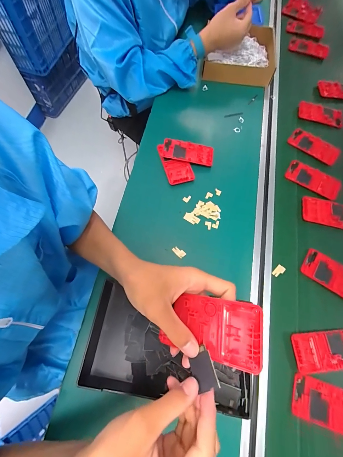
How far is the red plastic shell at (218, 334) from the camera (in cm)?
23.8
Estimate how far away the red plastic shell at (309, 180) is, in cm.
51.9
